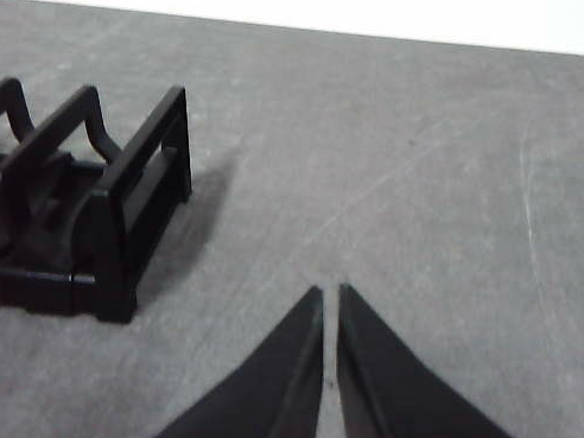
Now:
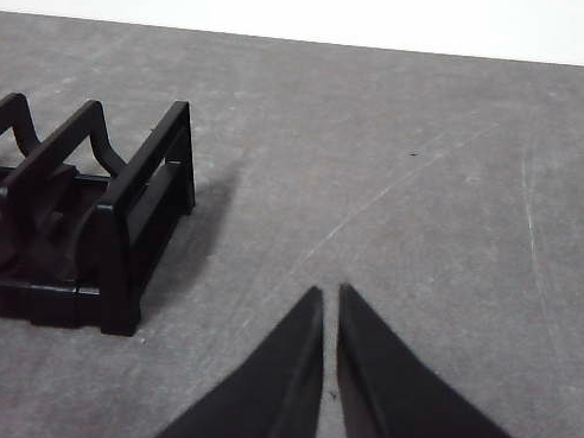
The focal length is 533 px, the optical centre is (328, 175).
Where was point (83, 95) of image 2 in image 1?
[79, 81]
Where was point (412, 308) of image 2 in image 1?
[409, 297]
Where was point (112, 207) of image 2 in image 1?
[107, 194]
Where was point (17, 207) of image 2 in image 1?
[10, 193]
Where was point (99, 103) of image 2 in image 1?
[94, 89]
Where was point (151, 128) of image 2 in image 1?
[147, 114]
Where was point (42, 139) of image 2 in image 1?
[36, 125]
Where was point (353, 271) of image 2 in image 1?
[350, 260]
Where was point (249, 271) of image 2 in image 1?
[246, 259]
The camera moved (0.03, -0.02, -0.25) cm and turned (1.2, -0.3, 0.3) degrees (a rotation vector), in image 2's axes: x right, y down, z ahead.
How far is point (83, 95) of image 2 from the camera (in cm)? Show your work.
In image 1: (79, 81)
Lens distortion: small
With the camera's turn undone = (79, 81) rotated by (-1.2, 0.3, -0.3) degrees = (83, 94)
Shift in y = 94 − 95 = -1 px, too small to triangulate
Depth ≈ 50.5 cm
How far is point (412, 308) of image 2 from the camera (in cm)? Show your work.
In image 1: (409, 297)
Lens distortion: small
With the camera's turn undone = (409, 297) rotated by (-1.2, 0.3, -0.3) degrees = (413, 308)
Shift in x = 413 − 412 = 1 px, too small to triangulate
Depth ≈ 30.4 cm
